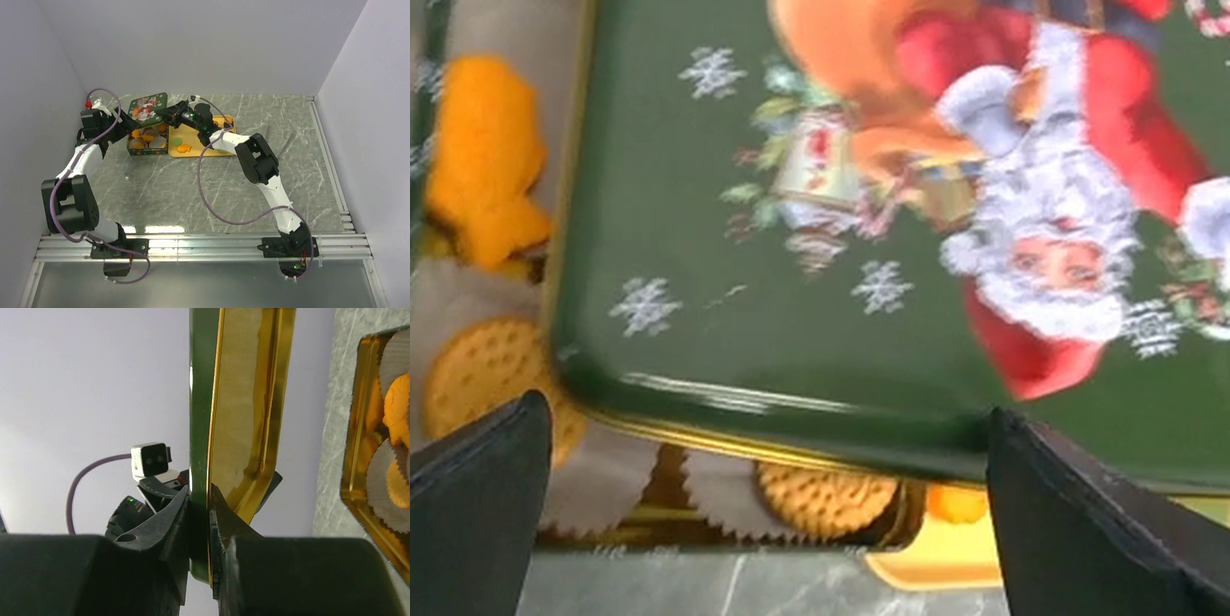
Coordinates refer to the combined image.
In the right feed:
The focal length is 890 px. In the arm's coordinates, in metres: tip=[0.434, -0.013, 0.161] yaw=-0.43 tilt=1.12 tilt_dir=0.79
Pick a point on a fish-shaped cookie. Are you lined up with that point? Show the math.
Fish-shaped cookie: at (487, 189)
Where the gripper would land, going straight down: (765, 423)
Offset right in the image: about -0.016 m
Offset up in the image: about 0.063 m
Image right, in the arm's axes = (cos(yaw), sin(yaw)) = (cos(-0.43), sin(-0.43)) = (0.909, -0.417)
Image up, in the arm's axes = (-sin(yaw), cos(yaw)) = (0.417, 0.909)
Move = offset right * image right + offset up * image up = -0.016 * (0.909, -0.417) + 0.063 * (0.417, 0.909) = (0.012, 0.064) m
New position = tip + move = (0.434, -0.013) + (0.012, 0.064) = (0.446, 0.051) m
Distance to move = sqrt(0.012^2 + 0.064^2) = 0.065 m
Lined up (within 0.02 m)? 0.065 >= 0.02, so no
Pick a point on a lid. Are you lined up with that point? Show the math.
Lid: at (986, 109)
Where the gripper would land, going straight down: (765, 423)
Offset right in the image: about 0.035 m
Offset up in the image: about 0.057 m
Image right, in the arm's axes = (cos(yaw), sin(yaw)) = (cos(-0.43), sin(-0.43)) = (0.909, -0.417)
Image up, in the arm's axes = (-sin(yaw), cos(yaw)) = (0.417, 0.909)
Move = offset right * image right + offset up * image up = 0.035 * (0.909, -0.417) + 0.057 * (0.417, 0.909) = (0.056, 0.037) m
New position = tip + move = (0.434, -0.013) + (0.056, 0.037) = (0.490, 0.024) m
Distance to move = sqrt(0.056^2 + 0.037^2) = 0.067 m
Lined up (within 0.02 m)? 0.067 >= 0.02, so no
